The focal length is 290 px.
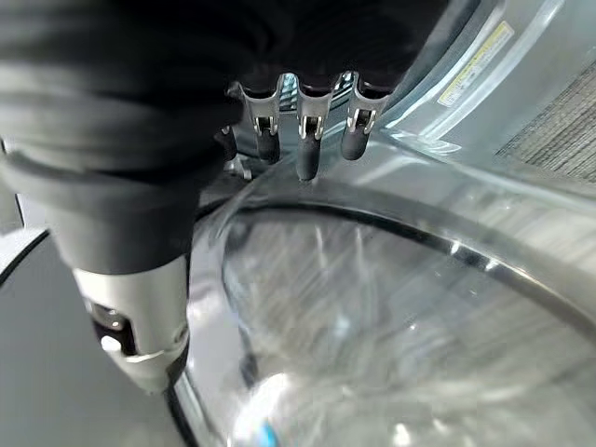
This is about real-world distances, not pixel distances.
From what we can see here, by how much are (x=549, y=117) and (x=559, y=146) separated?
0.043 meters

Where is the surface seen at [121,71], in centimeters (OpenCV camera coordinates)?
(-2.4, -2.4, 4.3)

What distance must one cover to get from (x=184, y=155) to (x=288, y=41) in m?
0.039

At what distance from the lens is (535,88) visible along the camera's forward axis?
342mm

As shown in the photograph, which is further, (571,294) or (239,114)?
(571,294)

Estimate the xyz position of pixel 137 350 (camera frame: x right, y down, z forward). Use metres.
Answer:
(-0.038, 0.030, 0.077)

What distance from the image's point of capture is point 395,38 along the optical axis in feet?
0.272

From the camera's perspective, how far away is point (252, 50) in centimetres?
6.1

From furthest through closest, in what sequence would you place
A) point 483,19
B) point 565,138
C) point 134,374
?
1. point 565,138
2. point 483,19
3. point 134,374

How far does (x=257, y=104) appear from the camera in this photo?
0.498 ft

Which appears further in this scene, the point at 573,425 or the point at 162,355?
the point at 573,425

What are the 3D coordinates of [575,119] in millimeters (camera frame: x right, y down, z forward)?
(396, -159, 390)

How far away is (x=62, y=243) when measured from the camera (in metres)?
0.059

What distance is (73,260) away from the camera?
2.44 inches

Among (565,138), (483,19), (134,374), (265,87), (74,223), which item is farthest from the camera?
(565,138)

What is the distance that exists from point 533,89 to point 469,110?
85 mm

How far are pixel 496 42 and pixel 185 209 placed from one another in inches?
14.58

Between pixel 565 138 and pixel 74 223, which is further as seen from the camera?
pixel 565 138

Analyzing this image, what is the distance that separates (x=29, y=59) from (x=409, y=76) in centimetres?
35.7

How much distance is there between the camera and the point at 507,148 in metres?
0.443

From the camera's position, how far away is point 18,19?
0.039 meters

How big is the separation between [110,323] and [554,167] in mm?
568

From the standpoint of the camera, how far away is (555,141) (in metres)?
0.413
